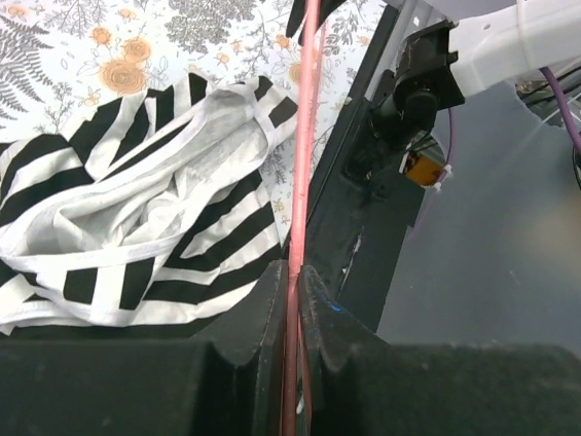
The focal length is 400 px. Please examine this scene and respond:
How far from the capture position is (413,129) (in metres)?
0.484

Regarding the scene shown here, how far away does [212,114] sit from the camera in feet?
1.298

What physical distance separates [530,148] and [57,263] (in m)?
0.682

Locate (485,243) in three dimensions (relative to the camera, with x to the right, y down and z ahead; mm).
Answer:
(268, 35, 545)

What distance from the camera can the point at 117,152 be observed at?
0.354 metres

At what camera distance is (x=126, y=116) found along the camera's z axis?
14.83 inches

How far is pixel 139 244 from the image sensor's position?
0.298 metres

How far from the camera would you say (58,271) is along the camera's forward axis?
281 mm

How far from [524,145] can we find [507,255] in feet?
0.693

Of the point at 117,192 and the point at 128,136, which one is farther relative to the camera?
the point at 128,136

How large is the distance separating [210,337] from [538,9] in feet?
1.381

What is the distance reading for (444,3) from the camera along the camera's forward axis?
0.666 metres

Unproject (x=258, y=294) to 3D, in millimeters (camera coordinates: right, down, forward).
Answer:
(-9, 21, 109)

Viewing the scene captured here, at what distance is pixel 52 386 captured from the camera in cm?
3.1

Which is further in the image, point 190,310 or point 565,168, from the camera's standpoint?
point 565,168

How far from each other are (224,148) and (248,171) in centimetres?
3.3

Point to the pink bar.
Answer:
[302,158]

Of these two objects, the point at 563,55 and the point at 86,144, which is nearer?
the point at 86,144
